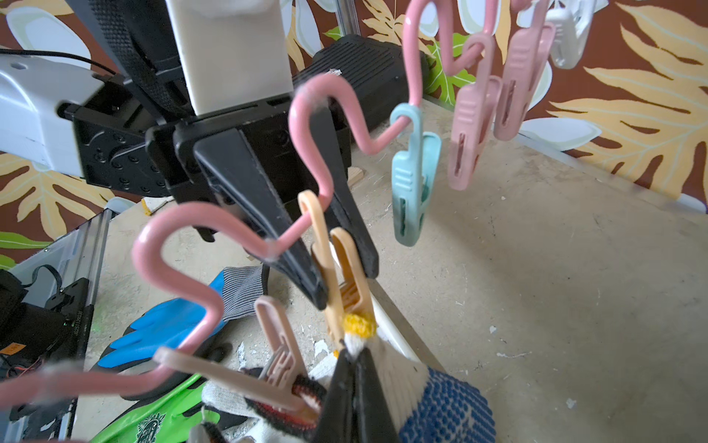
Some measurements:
> Distance from camera to the spot at pixel column 529, row 256: does it exceed 20 cm? Answer yes or no.
yes
> I'm trying to tell which is farther from the camera, the spot at pixel column 576, row 352 or the spot at pixel column 536, row 212. Reply in plain English.
It's the spot at pixel column 536, row 212.
> is the spot at pixel column 396, row 407 behind the spot at pixel column 240, row 59 depth-wise
Answer yes or no.
no
> Relative to the camera, is the spot at pixel column 165, row 158 nearer than the spot at pixel column 126, row 311? Answer yes or no.
yes
> how far the spot at pixel column 126, row 311 from the spot at pixel column 240, row 59
Reply in plain English.
Best guess: 46.7 cm.
> Give the 3D distance separating the spot at pixel column 536, row 212 and the spot at pixel column 165, row 158. Reply in plain English.
They're about 37.0 cm apart.
